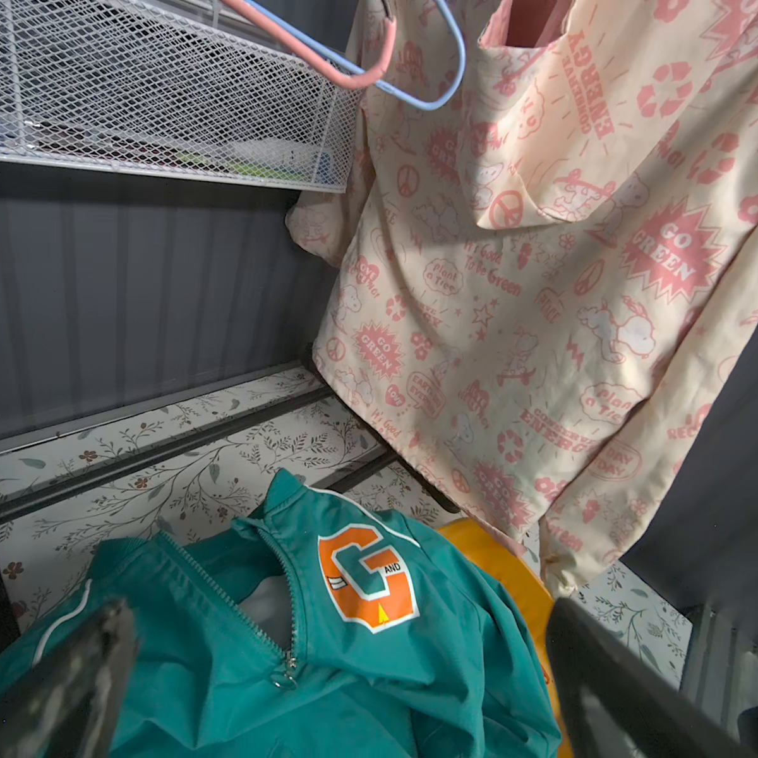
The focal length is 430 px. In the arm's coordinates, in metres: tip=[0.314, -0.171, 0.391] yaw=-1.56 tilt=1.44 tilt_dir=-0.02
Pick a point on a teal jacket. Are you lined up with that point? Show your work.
Teal jacket: pixel (409, 672)
Spot straight below the gripper: below the picture
Error right in the picture: about 0.111 m
Error up in the picture: about 0.083 m
Picture right, in the arm's axes = (cos(yaw), sin(yaw)) = (cos(-1.56), sin(-1.56)) = (0.011, -1.000)
Picture up, in the arm's axes = (-sin(yaw), cos(yaw)) = (1.000, 0.011)
Move = error right * picture right + error up * picture up = 0.111 * (0.011, -1.000) + 0.083 * (1.000, 0.011) = (0.084, -0.110) m
Target = tip + move = (0.314, -0.171) + (0.084, -0.110) = (0.398, -0.281) m
Distance to move = sqrt(0.084^2 + (-0.110)^2) = 0.138 m
Lined up (within 0.02 m)? 0.138 >= 0.02, so no
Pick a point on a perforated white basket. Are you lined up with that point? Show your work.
Perforated white basket: pixel (110, 85)
Spot straight below the gripper: below the picture
Error right in the picture: about -0.181 m
Error up in the picture: about 0.316 m
Picture right, in the arm's axes = (cos(yaw), sin(yaw)) = (cos(-1.56), sin(-1.56)) = (0.011, -1.000)
Picture up, in the arm's axes = (-sin(yaw), cos(yaw)) = (1.000, 0.011)
Move = error right * picture right + error up * picture up = -0.181 * (0.011, -1.000) + 0.316 * (1.000, 0.011) = (0.314, 0.184) m
Target = tip + move = (0.314, -0.171) + (0.314, 0.184) = (0.628, 0.013) m
Distance to move = sqrt(0.314^2 + 0.184^2) = 0.364 m
Lined up (within 0.02 m)? 0.364 >= 0.02, so no
